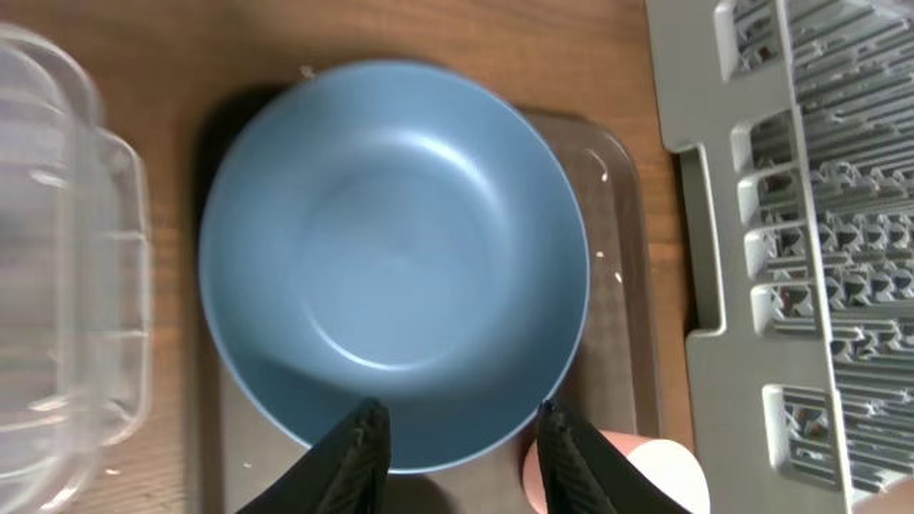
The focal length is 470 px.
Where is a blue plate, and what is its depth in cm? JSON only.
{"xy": [394, 266], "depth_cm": 27.2}
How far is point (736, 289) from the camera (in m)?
0.341
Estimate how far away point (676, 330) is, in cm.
37.4
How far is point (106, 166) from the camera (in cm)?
21.3
